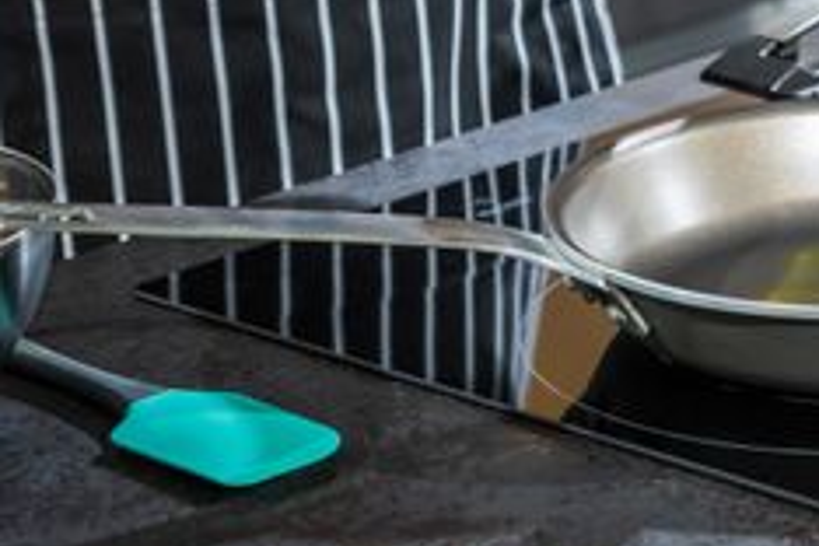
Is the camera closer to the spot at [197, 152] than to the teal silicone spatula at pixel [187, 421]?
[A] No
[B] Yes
[A] No
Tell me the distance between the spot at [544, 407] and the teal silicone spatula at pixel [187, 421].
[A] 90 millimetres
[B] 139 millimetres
[B] 139 millimetres
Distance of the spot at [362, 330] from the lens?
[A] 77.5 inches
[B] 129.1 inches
[A] 77.5 inches
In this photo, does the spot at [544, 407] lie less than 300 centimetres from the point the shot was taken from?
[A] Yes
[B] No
[A] Yes
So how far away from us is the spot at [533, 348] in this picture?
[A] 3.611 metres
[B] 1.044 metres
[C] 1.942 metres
[C] 1.942 metres
